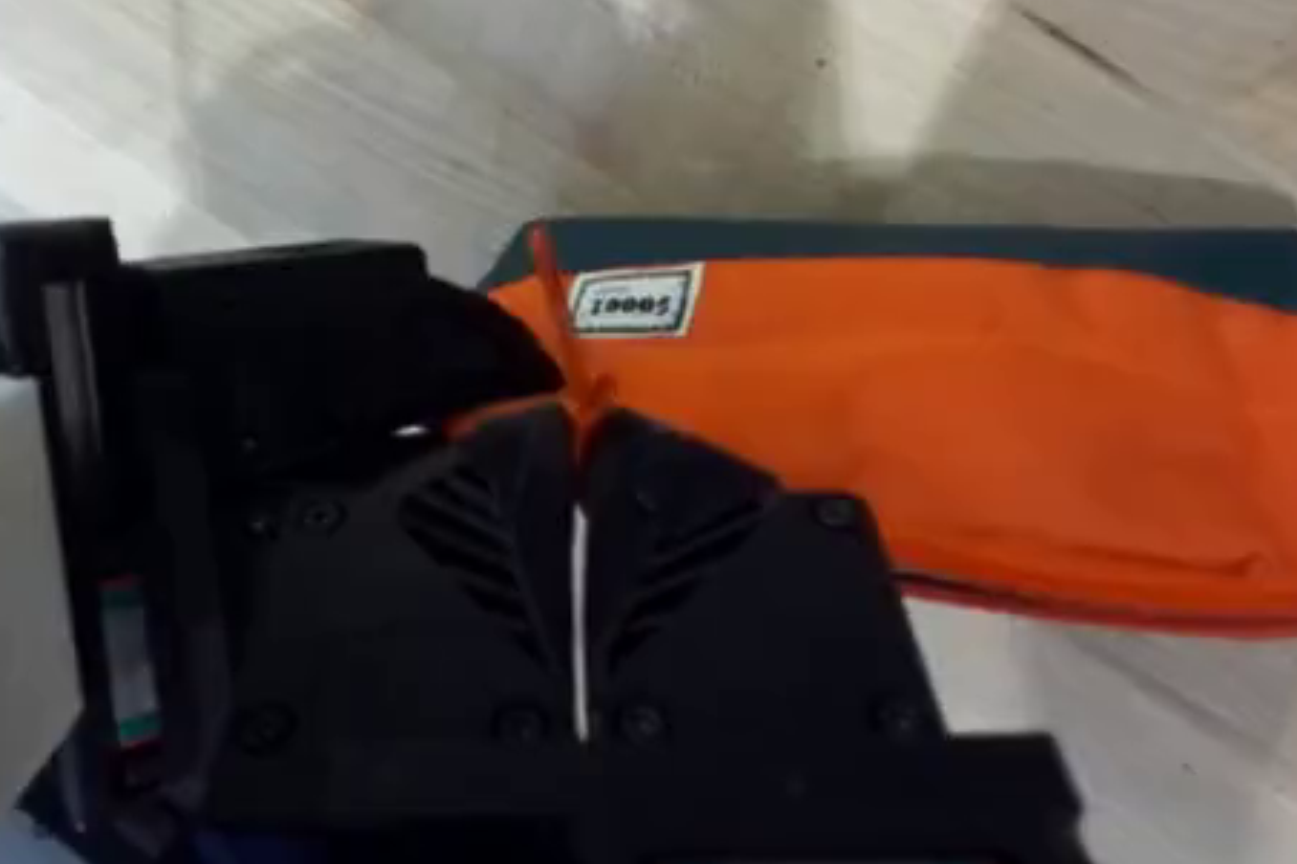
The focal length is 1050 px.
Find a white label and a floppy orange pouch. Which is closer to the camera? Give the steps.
White label: at (629, 302), depth: about 26.3 cm
Floppy orange pouch: at (1109, 411), depth: about 20.3 cm
Comparison: 20.3 < 26.3
Answer: floppy orange pouch
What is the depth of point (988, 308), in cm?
22.4
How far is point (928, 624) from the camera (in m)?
0.322
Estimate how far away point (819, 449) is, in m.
0.220
